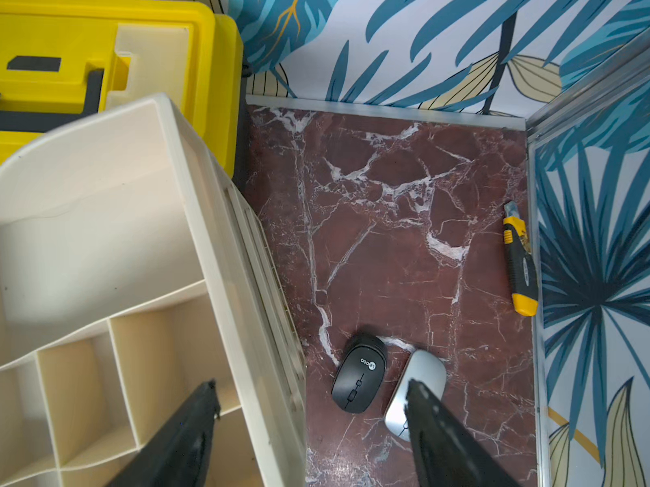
Q1. What's the depth to the black mouse at 359,378?
A1. Depth: 369 millimetres.

Q2. Estimate the camera's range to the table at 391,236.
A2. 427 millimetres, roughly.

Q3. Which sits further from the lens, pixel 8,18 or pixel 558,52?
A3. The farther one is pixel 558,52.

Q4. How far off is the black mouse at 359,378 from the table at 391,236?
A4. The distance is about 194 millimetres.

Q5. From where this photo was taken, how far away is pixel 134,259?
A5. 163 millimetres, roughly.

Q6. How far into the scene is pixel 70,80, counting from the camera?
A6. It's 239 millimetres away.

Q7. What's the distance to pixel 15,65 from the camera position?
A7. 237 millimetres.

Q8. How far into the scene is pixel 544,100, counting from the camera?
A8. It's 451 millimetres away.

